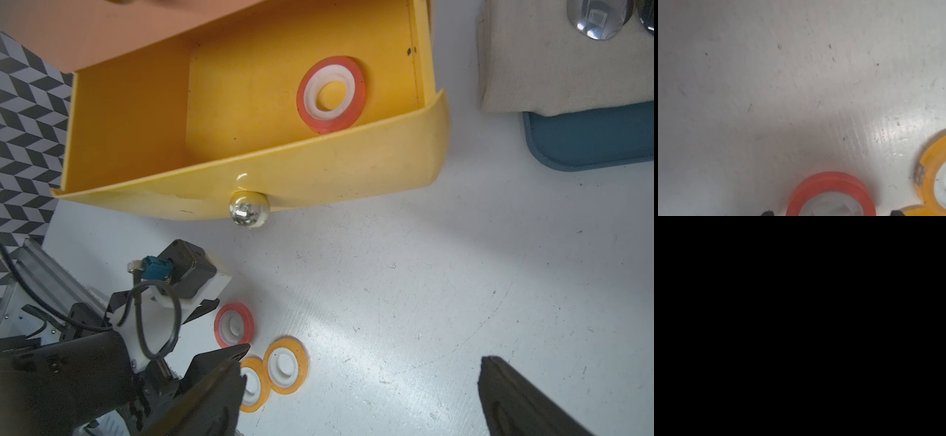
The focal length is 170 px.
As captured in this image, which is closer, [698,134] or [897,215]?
[897,215]

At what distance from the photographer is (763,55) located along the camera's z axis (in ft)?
0.28

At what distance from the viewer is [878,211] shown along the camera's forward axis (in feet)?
0.32

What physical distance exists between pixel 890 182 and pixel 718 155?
10.1cm

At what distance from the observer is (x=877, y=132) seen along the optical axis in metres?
0.09

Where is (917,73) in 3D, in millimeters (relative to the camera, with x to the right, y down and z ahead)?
(60, -17, 81)

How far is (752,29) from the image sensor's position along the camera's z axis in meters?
0.09

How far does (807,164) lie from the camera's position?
96 millimetres

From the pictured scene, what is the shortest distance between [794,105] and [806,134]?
1.6cm

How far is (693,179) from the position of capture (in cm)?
10.3

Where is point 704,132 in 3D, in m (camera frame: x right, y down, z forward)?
(-0.051, 0.013, 0.097)

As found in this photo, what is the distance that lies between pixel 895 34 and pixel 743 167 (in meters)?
0.10

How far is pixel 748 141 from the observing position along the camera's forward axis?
0.10 meters

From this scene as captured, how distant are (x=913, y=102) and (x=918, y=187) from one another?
0.161 feet

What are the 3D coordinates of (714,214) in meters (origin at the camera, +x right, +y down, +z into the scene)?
(-0.053, 0.062, 0.107)

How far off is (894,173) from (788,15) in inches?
3.89

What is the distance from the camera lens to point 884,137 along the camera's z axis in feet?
0.29

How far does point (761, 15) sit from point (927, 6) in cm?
7.8

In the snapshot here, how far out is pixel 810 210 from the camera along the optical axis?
9.5cm
